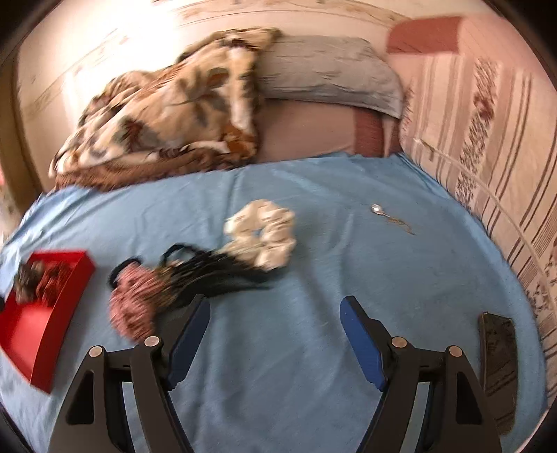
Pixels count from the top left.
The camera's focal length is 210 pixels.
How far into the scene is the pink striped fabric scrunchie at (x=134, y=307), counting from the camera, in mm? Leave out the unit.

176

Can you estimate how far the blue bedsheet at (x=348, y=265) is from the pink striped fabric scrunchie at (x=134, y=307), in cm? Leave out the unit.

24.4

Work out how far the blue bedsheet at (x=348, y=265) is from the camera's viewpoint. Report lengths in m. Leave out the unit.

0.246

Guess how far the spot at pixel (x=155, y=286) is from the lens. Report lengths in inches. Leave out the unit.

7.7

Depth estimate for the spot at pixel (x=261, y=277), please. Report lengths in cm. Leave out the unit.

22.7

